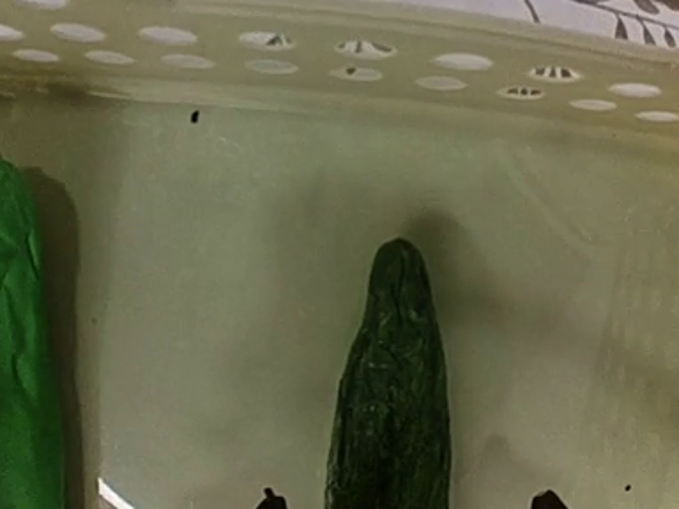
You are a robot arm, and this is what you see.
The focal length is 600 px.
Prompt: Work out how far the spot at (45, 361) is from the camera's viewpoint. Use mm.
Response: About 107 millimetres

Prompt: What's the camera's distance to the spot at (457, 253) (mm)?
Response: About 123 millimetres

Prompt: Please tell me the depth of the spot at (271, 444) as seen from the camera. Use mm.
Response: About 126 millimetres

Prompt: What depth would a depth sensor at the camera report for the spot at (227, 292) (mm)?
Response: About 122 millimetres

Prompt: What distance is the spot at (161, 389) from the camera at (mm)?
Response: About 124 millimetres

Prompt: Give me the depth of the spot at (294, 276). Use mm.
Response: About 122 millimetres

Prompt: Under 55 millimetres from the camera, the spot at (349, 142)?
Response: No

